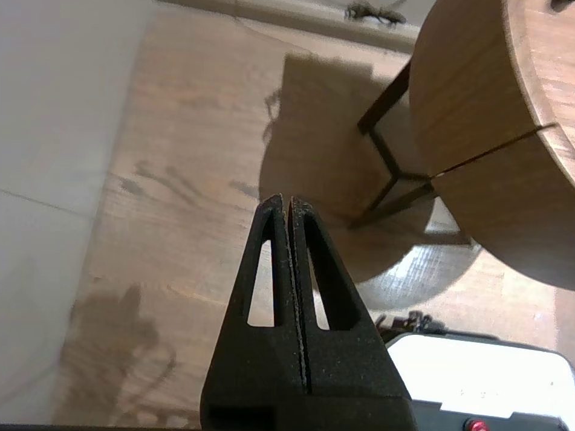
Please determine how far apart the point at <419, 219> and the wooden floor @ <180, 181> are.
20.1 in

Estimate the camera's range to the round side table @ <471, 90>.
12.8 in

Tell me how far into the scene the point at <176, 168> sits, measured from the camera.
31.6 in

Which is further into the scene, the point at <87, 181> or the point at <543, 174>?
the point at <87, 181>

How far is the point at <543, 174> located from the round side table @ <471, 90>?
3.4 in

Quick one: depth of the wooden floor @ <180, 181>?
31.4 in

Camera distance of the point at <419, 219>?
33.8 in

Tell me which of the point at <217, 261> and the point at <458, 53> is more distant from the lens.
the point at <217, 261>

